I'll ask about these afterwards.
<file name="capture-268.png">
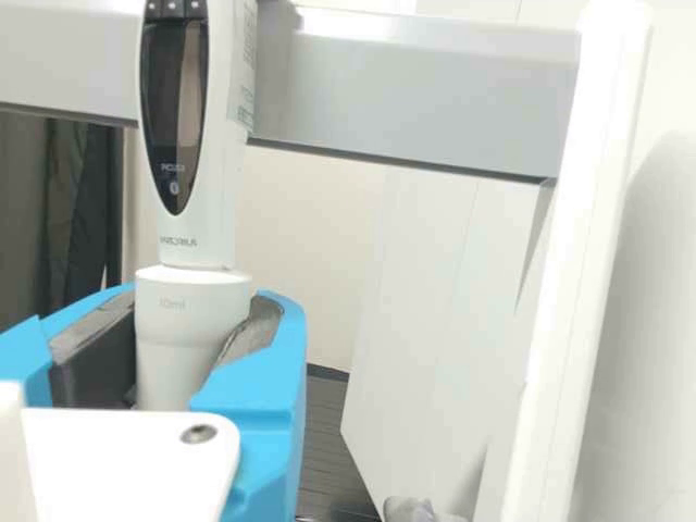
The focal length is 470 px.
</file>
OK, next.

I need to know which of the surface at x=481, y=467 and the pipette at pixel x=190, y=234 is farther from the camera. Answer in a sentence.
Of the surface at x=481, y=467 and the pipette at pixel x=190, y=234, the more remote from the camera is the surface at x=481, y=467.
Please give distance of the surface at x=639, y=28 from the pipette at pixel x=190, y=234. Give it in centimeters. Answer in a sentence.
Between the surface at x=639, y=28 and the pipette at pixel x=190, y=234, the distance is 15.1 centimetres.
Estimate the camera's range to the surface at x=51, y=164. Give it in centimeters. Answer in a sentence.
Along the camera's viewing axis, the surface at x=51, y=164 is 112.8 centimetres out.
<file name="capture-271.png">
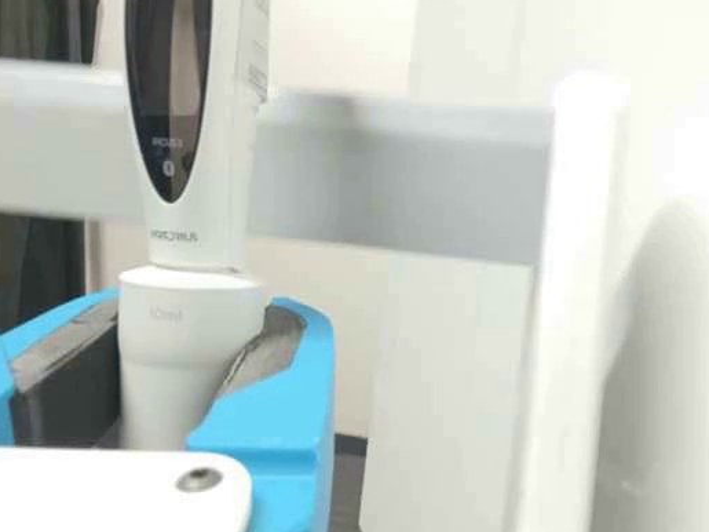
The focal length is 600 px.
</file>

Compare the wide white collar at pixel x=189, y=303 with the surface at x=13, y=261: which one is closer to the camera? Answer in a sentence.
Between the wide white collar at pixel x=189, y=303 and the surface at x=13, y=261, the lens is nearest to the wide white collar at pixel x=189, y=303.
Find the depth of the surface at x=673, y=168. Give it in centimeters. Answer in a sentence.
From the viewpoint of this photo, the surface at x=673, y=168 is 20.7 centimetres away.
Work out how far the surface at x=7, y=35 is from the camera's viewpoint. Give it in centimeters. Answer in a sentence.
The z-distance from the camera to the surface at x=7, y=35 is 106.7 centimetres.
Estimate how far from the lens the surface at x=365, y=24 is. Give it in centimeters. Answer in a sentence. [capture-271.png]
In camera coordinates, the surface at x=365, y=24 has a depth of 99.3 centimetres.
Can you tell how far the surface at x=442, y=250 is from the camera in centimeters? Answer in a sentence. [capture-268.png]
The estimated depth of the surface at x=442, y=250 from the camera is 33.3 centimetres.
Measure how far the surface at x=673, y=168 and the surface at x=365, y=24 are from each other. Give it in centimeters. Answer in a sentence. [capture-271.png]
A string stretched from the surface at x=673, y=168 to the surface at x=365, y=24 would measure 87.1 centimetres.
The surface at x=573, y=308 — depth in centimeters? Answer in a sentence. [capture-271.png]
The depth of the surface at x=573, y=308 is 17.8 centimetres.
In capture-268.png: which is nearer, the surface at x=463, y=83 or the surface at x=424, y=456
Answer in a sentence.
Comparing the surface at x=463, y=83 with the surface at x=424, y=456, the nearer to the camera is the surface at x=463, y=83.
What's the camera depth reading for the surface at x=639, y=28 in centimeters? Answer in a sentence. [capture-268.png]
From where the picture was taken, the surface at x=639, y=28 is about 15.2 centimetres away.
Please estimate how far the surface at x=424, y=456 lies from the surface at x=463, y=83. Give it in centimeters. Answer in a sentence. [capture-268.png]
The surface at x=463, y=83 lies at a distance from the surface at x=424, y=456 of about 25.5 centimetres.
